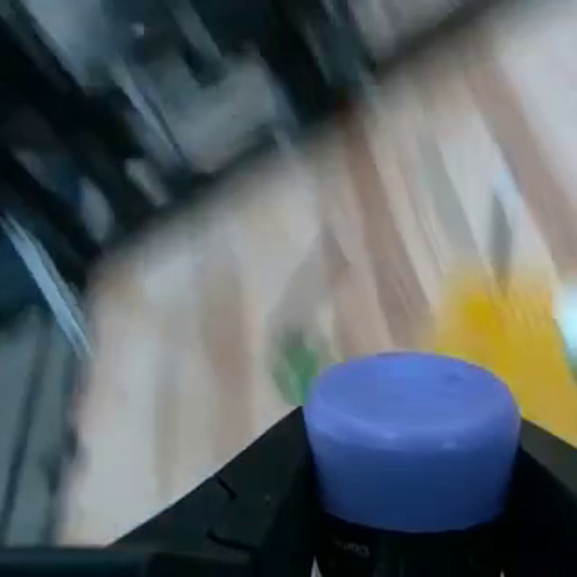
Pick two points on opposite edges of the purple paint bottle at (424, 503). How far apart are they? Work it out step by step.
Real size ≈ 2.6 cm
Opposite edges: (321, 503), (505, 503)
Apparent size = 505 - 321 = 184 px
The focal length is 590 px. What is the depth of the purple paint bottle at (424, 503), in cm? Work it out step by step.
Distance = focal length · real size / apparent size = 590 · 2.6 / 184 = 8.3 cm
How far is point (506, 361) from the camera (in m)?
0.389
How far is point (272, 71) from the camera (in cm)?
60.5
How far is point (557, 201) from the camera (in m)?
0.434
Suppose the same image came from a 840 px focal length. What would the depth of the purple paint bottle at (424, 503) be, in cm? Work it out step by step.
Distance = focal length · real size / apparent size = 840 · 2.6 / 184 = 11.9 cm
